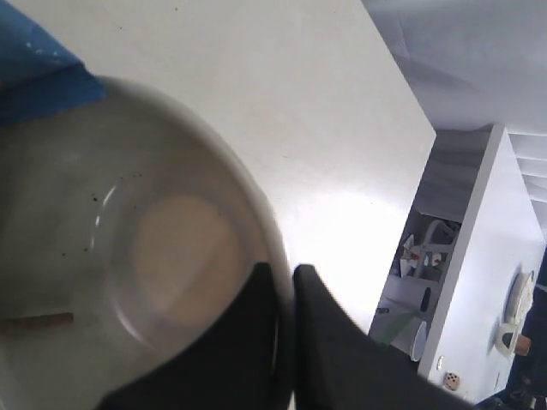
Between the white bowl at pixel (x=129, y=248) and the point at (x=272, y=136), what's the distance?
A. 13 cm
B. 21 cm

B

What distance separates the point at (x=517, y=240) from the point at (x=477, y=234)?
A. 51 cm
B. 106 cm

A

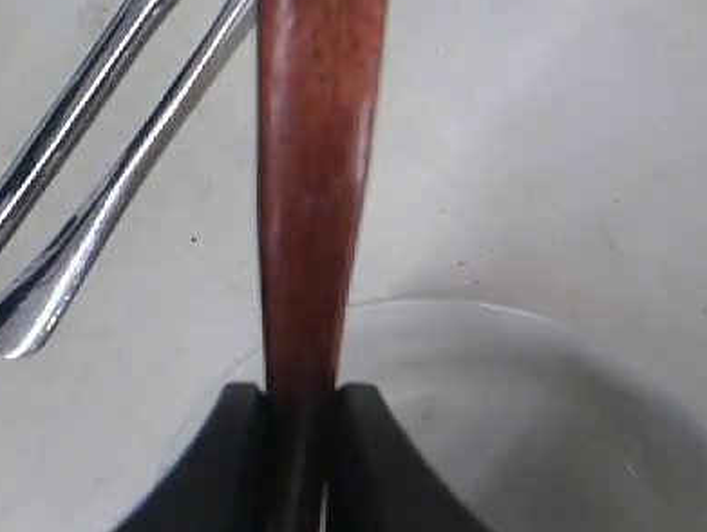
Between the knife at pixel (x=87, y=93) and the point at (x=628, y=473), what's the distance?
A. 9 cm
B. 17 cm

B

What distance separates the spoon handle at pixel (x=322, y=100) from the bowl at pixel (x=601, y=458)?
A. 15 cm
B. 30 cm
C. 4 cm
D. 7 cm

A

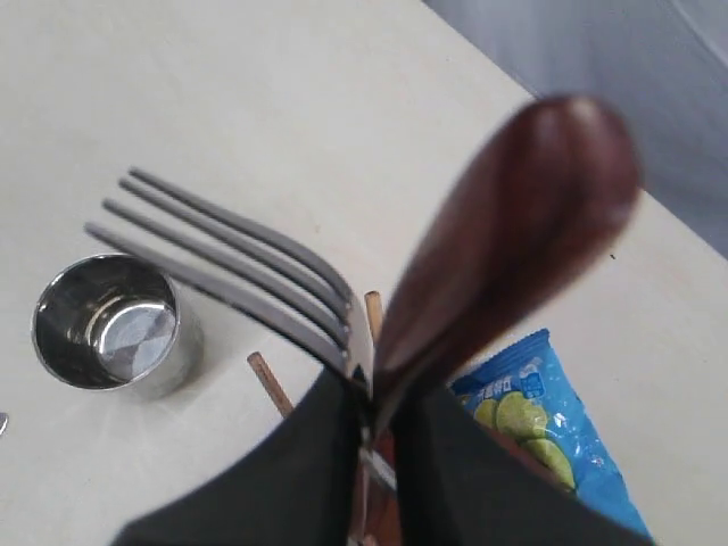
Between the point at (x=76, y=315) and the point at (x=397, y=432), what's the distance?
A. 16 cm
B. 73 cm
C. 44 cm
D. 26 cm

D

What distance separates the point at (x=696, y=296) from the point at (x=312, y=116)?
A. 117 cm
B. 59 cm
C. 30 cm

C

